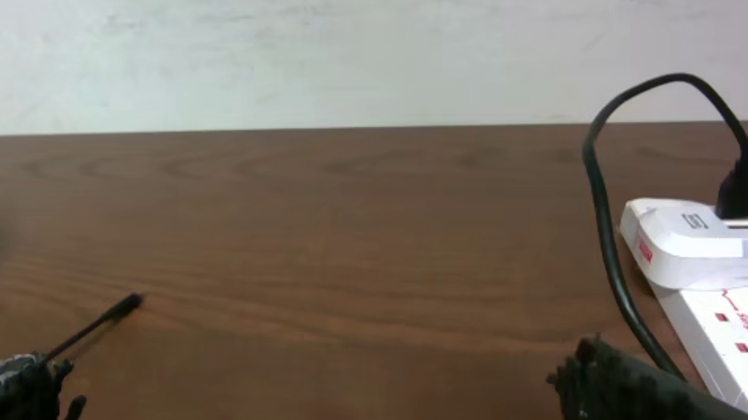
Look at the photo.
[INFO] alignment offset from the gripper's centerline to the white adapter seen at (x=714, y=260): 23.7 centimeters to the right / 7.5 centimeters down
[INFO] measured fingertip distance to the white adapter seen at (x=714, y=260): 30.7 centimeters
